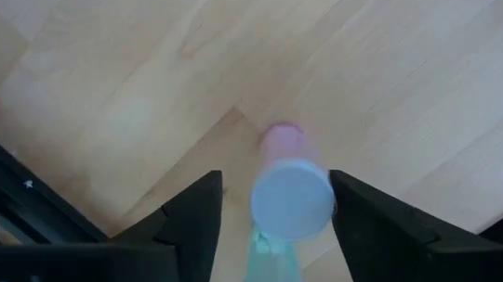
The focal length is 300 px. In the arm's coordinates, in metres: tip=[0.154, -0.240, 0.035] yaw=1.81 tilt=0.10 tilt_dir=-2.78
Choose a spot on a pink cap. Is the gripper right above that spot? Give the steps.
Pink cap: pixel (289, 186)
Going straight down, the gripper lands at: (271, 186)
Offset right in the picture ≈ 0.003 m
Offset up in the picture ≈ 0.009 m
Picture right, in the arm's axes = (cos(yaw), sin(yaw)) = (cos(1.81), sin(1.81)) = (-0.237, 0.972)
Picture up, in the arm's axes = (-sin(yaw), cos(yaw)) = (-0.972, -0.237)
Move = offset right × picture right + offset up × picture up = 0.003 × (-0.237, 0.972) + 0.009 × (-0.972, -0.237) = (-0.009, 0.001) m
New position = tip + move = (0.154, -0.240) + (-0.009, 0.001) = (0.145, -0.239) m
Distance to move = √((-0.009)² + 0.001²) = 0.009 m
Lined up (within 0.02 m)? 0.009 < 0.02, so yes
